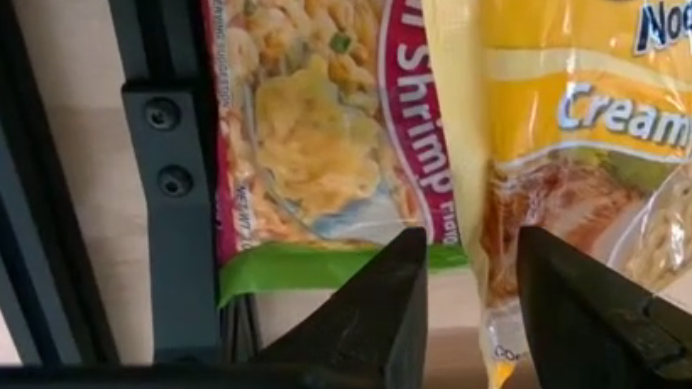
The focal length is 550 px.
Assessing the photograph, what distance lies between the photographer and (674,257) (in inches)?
4.78

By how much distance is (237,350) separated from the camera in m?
0.183

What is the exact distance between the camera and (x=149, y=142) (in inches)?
5.94

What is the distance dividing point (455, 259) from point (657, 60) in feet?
0.284

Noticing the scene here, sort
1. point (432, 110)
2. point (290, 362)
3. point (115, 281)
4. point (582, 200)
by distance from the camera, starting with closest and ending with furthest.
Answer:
point (290, 362) < point (582, 200) < point (432, 110) < point (115, 281)

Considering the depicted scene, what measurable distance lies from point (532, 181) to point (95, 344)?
0.573ft

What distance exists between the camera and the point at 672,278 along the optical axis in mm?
125

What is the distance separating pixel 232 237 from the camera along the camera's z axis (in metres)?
0.153

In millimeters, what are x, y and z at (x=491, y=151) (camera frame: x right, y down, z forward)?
(25, -7, 92)

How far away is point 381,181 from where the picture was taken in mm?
139

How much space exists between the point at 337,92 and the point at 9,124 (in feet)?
0.316

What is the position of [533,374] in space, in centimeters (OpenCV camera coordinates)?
(7.6, 7.3, 21.7)

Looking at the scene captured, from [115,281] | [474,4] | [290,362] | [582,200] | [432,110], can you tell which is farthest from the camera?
[115,281]

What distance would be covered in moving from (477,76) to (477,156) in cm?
1.4

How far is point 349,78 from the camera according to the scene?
0.124 m

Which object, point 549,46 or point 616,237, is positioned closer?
point 549,46

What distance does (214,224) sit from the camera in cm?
15.8

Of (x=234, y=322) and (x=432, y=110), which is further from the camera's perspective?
(x=234, y=322)

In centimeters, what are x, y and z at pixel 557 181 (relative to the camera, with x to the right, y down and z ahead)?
(4.0, -0.2, 10.0)

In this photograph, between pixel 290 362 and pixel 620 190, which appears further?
pixel 620 190

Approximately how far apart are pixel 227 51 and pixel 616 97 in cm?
8.2

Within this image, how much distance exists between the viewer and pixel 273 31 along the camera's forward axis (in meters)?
0.120

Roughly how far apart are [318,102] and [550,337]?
2.89 inches
